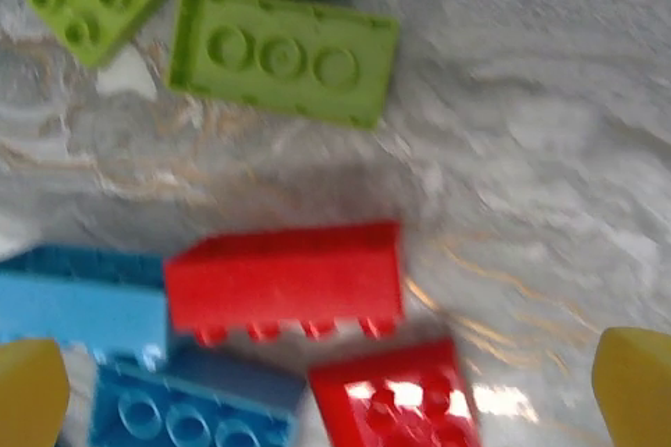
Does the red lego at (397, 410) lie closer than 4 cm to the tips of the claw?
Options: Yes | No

No

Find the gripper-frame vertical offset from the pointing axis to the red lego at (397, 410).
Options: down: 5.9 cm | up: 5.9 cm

down: 5.9 cm

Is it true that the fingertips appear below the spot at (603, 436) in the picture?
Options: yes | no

no

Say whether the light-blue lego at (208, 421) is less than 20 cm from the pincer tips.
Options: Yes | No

Yes

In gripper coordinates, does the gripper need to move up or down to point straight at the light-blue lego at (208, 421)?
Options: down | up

down

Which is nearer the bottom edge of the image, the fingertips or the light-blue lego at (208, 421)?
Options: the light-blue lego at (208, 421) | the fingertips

the light-blue lego at (208, 421)

